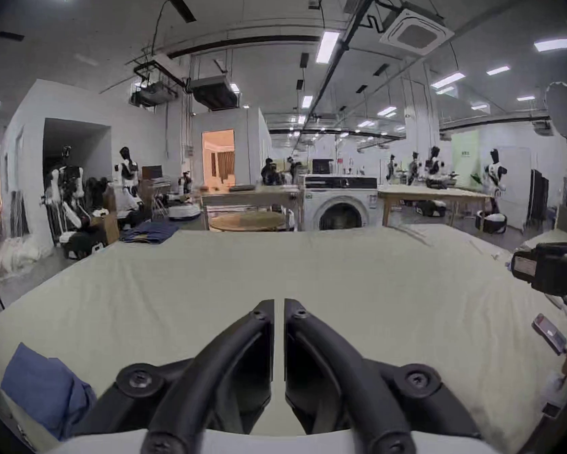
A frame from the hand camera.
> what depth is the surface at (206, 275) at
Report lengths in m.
0.548 m
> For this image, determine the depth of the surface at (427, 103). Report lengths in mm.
4485 mm
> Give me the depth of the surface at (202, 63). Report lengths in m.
4.643 m
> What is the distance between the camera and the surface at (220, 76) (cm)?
384.5 cm
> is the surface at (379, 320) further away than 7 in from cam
yes
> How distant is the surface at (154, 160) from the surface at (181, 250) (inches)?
219.1 in
